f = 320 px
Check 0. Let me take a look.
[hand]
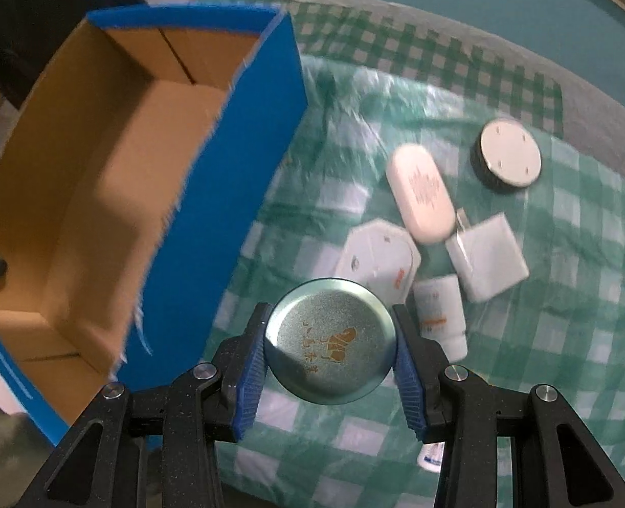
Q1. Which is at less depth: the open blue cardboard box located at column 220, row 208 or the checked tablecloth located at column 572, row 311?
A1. the open blue cardboard box

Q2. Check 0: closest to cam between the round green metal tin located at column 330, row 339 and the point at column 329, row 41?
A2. the round green metal tin located at column 330, row 339

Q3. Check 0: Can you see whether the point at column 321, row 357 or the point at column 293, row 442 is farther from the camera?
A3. the point at column 293, row 442

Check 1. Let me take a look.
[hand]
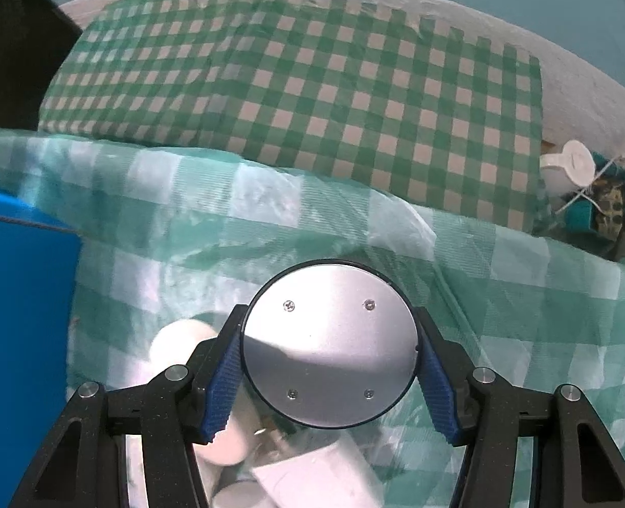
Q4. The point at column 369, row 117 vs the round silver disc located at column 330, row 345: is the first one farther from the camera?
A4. yes

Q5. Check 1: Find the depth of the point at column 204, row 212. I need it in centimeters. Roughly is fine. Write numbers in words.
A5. fifteen centimetres

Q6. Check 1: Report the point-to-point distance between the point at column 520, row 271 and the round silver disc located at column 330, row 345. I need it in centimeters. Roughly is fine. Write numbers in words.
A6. eleven centimetres

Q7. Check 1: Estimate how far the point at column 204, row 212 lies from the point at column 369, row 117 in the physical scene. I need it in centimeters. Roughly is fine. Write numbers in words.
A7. forty-two centimetres

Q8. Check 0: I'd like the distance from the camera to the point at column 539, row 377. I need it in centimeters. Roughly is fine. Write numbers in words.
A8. twenty centimetres

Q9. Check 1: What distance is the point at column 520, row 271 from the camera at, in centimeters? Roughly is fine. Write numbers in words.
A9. fourteen centimetres

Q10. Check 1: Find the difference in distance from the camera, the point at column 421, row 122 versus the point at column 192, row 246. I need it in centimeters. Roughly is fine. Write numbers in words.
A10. thirty-three centimetres

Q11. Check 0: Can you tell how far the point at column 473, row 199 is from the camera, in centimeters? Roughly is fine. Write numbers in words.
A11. twenty-three centimetres

